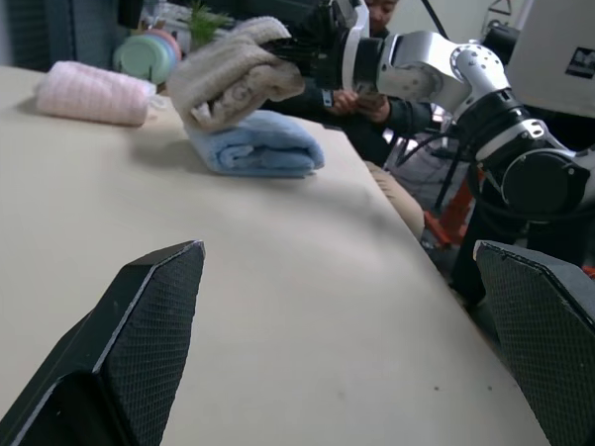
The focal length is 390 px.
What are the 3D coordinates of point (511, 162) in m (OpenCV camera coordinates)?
(0.192, -0.054, 0.345)

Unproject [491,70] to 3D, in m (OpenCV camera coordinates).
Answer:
(0.184, -0.145, 0.362)

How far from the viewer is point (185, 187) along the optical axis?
39.4cm

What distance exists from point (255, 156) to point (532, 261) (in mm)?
396

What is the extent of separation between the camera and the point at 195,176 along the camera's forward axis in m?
0.42

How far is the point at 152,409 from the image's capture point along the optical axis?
7.0cm

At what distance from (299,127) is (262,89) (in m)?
0.11

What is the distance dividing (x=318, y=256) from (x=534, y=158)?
202mm

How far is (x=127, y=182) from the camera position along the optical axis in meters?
0.38

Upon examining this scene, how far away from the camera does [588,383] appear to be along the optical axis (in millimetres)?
61

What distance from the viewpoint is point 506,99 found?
35.2 centimetres

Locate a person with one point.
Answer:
(375, 111)

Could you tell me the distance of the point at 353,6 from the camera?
0.38 meters

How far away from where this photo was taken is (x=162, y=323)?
0.08 meters

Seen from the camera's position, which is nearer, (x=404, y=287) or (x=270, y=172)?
(x=404, y=287)

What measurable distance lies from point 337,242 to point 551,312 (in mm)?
287

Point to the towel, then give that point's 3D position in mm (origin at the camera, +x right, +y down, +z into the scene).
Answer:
[227, 69], at (-71, -156, 394)

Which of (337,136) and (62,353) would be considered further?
(337,136)

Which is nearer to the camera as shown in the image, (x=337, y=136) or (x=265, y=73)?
(x=265, y=73)
